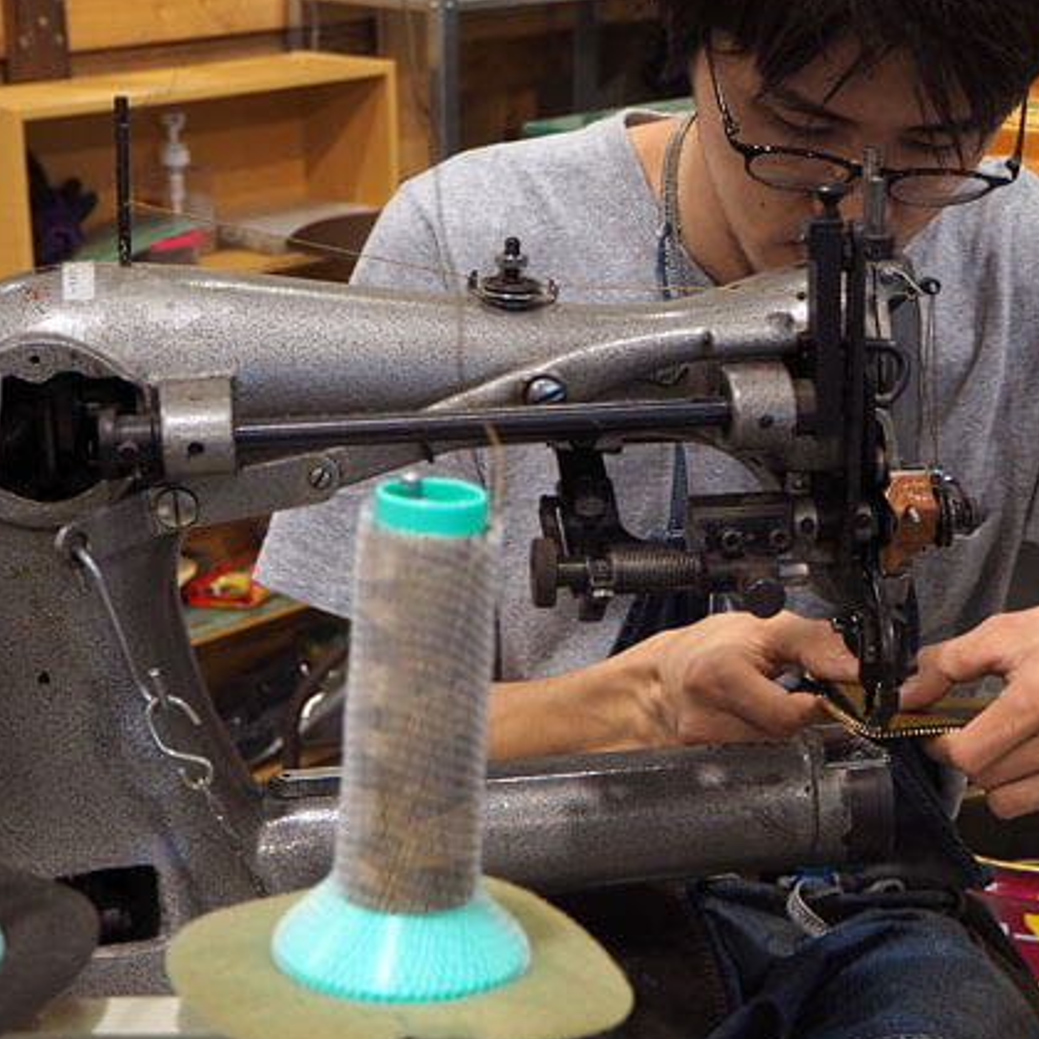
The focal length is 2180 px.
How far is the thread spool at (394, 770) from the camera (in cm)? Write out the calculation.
Opposite edges: (377, 483), (424, 1004)
Actual size ≈ 14.3 cm
Size in the image = √((424 - 377)² + (1004 - 483)²) = 523 px
Depth = focal length · actual size / size in the image = 2180 · 14.3 / 523 = 59.6 cm
